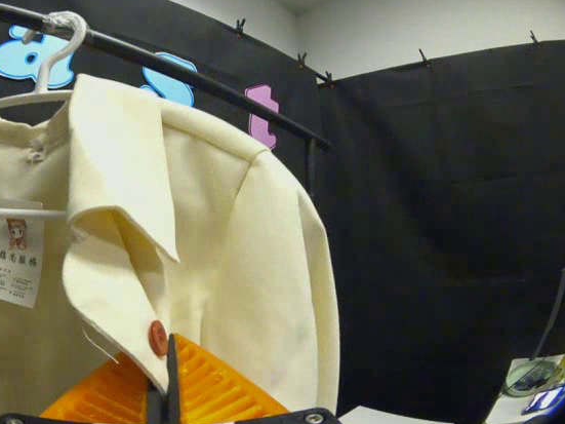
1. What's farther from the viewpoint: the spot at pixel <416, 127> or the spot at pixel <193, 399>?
spot at pixel <416, 127>
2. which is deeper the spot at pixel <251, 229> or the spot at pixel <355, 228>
spot at pixel <355, 228>
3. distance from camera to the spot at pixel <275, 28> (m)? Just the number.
2.36
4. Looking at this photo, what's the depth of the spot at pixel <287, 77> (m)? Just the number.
1.43
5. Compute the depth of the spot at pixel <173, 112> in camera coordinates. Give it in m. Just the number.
0.19
